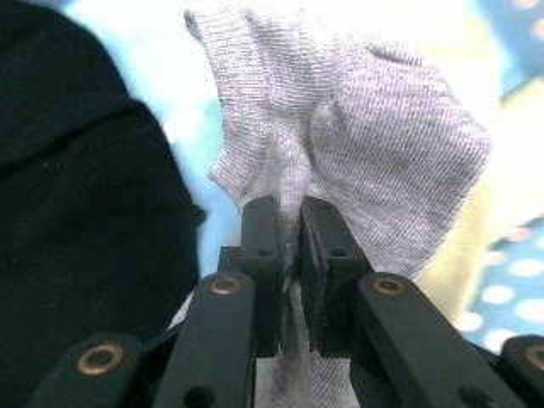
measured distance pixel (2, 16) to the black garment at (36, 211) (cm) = 7
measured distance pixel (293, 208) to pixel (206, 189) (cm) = 5
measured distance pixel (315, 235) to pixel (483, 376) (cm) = 4
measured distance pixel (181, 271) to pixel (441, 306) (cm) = 10
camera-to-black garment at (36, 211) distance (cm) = 12
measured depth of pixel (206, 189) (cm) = 15
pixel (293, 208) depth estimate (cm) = 11
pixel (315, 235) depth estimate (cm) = 9
